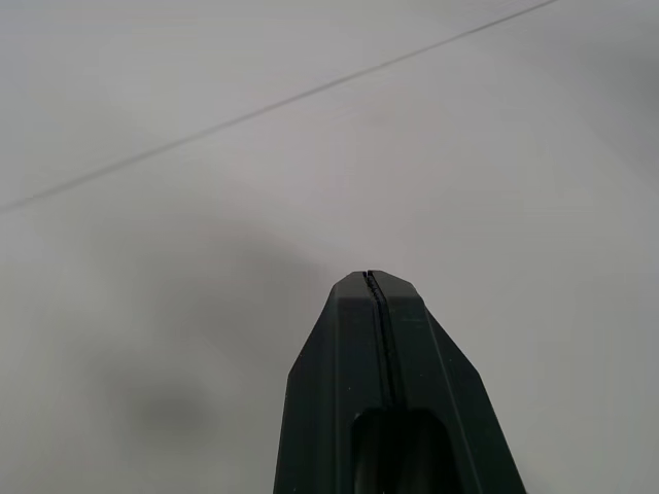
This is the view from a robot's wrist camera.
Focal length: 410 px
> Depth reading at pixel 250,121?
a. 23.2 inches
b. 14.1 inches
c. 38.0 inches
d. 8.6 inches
d
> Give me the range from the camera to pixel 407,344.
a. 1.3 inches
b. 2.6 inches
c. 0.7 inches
b
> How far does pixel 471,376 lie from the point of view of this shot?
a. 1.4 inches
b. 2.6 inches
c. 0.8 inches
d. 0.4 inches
b
